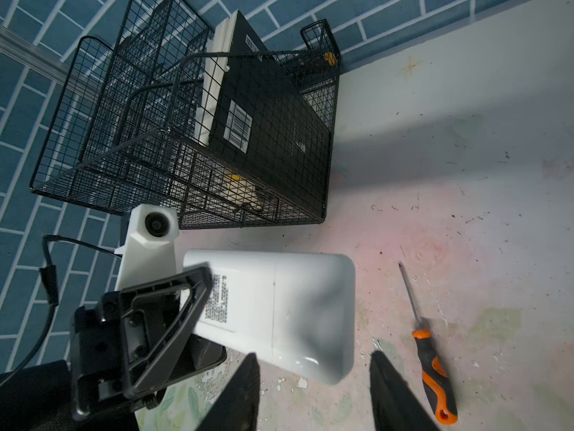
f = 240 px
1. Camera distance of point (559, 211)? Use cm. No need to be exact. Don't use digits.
twenty-two centimetres
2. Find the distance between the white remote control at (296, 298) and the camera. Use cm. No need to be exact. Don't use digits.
twelve centimetres
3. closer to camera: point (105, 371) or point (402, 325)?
point (105, 371)
